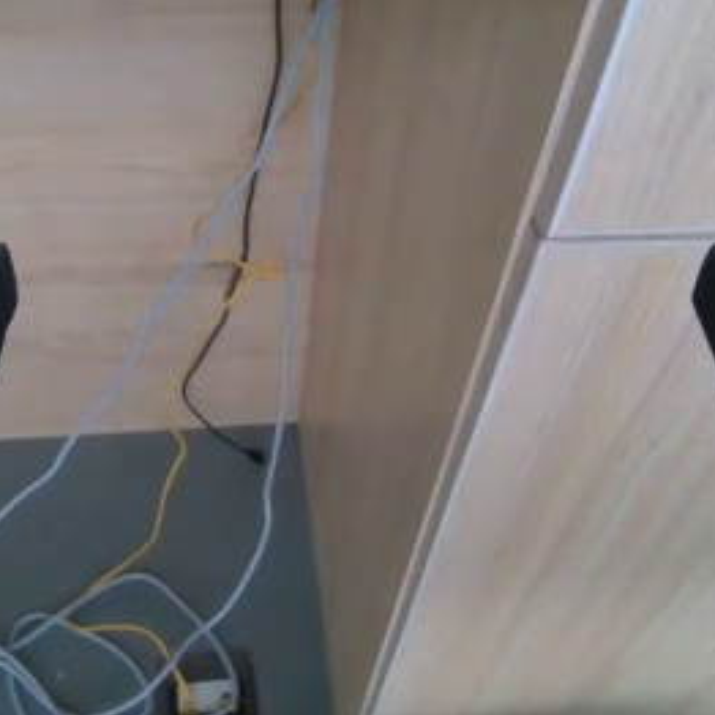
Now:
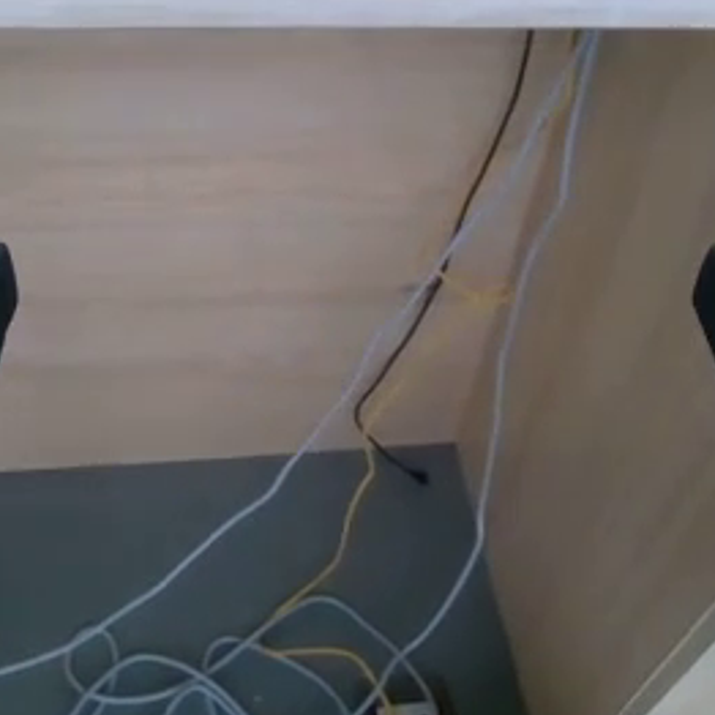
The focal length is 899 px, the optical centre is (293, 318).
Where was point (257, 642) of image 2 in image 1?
[66, 619]
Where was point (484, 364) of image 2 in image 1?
[303, 342]
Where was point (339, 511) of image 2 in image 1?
[167, 490]
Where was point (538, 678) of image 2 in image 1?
[333, 657]
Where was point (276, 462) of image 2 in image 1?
[111, 440]
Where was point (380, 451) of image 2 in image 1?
[212, 431]
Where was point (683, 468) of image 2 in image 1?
[386, 442]
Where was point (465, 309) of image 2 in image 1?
[274, 286]
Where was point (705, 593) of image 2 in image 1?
[398, 569]
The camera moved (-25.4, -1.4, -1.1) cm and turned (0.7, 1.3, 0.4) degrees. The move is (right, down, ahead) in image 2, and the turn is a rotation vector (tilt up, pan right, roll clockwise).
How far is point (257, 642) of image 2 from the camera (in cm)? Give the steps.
Match in image 1: (66, 619)
Lens distortion: small
Corrected for the turn = (66, 619) rotated by (-0.7, -1.3, -0.4) degrees = (45, 635)
Disparity in x = 45 - 257 = -212 px
Pixels from centre = 45 - 293 = -248 px
Depth = (focal length * move right - pixels from centre * move ahead) / disparity = (899 * (-25.4) - (-248) * (-1.1)) / (-212) = (-22834.6 - 272.8) / (-212) = -23107.4 / (-212) = 109.0 cm
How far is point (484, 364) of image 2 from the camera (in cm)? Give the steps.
Match in image 1: (303, 342)
Lens distortion: small
Corrected for the turn = (303, 342) rotated by (-0.7, -1.3, -0.4) degrees = (283, 353)
Disparity in x = 283 - 484 = -201 px
Pixels from centre = 283 - 293 = -10 px
Depth = (focal length * move right - pixels from centre * move ahead) / disparity = (899 * (-25.4) - (-10) * (-1.1)) / (-201) = (-22834.6 - 11) / (-201) = -22845.6 / (-201) = 113.7 cm
